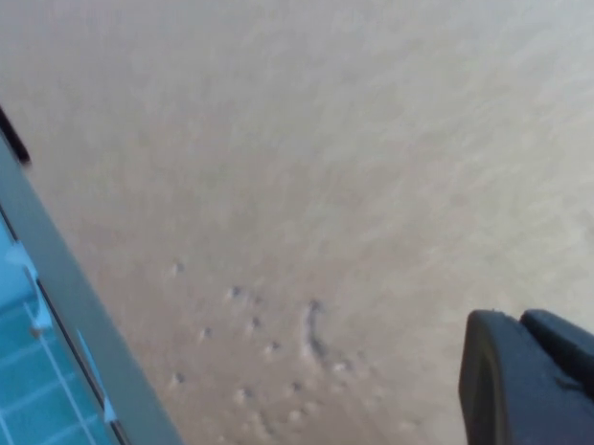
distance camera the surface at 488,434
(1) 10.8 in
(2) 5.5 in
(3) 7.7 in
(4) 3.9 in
4

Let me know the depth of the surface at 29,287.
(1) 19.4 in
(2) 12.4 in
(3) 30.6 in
1

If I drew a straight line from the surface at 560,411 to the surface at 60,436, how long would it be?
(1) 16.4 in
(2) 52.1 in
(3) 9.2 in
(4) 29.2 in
1

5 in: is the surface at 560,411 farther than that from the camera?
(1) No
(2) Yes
1

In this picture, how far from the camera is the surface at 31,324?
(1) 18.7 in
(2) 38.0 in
1

